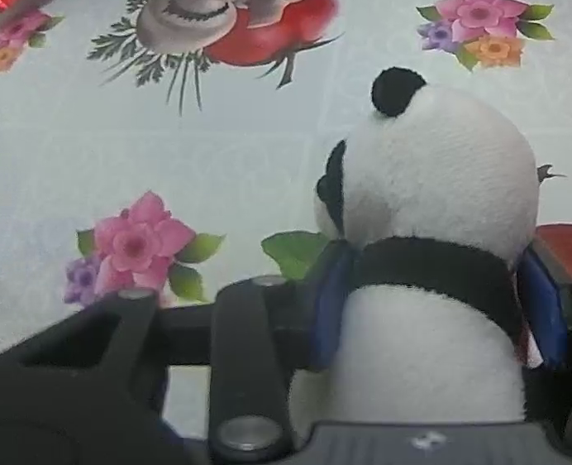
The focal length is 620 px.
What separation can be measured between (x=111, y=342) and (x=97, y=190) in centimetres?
16.3

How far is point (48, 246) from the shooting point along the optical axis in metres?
0.234

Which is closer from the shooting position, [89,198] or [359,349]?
[359,349]

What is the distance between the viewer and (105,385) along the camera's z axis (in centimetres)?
7.7

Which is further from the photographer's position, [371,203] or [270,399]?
[371,203]

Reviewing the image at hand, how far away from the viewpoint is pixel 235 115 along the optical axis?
0.815 ft

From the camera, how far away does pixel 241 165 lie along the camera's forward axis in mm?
233

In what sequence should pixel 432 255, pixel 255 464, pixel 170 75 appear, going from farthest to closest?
1. pixel 170 75
2. pixel 432 255
3. pixel 255 464

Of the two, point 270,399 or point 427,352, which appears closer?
point 270,399

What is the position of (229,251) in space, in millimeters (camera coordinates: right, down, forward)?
(-20, 7, 215)

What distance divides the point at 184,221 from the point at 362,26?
11.9 cm

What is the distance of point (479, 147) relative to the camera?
134 mm

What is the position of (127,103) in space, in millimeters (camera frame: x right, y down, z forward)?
(-73, -55, 268)

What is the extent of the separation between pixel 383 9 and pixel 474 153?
157 mm

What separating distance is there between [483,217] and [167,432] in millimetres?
87

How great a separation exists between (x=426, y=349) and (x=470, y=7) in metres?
0.200

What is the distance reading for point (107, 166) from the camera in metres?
0.250

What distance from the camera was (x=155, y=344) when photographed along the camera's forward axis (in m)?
0.097

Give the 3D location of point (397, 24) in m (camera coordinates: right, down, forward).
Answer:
(0.048, -0.092, 0.259)

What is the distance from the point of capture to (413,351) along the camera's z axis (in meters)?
0.111

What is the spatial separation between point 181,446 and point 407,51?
218 millimetres

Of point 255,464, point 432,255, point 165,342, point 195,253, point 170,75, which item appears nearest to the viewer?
point 255,464

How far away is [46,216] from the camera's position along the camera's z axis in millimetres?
242
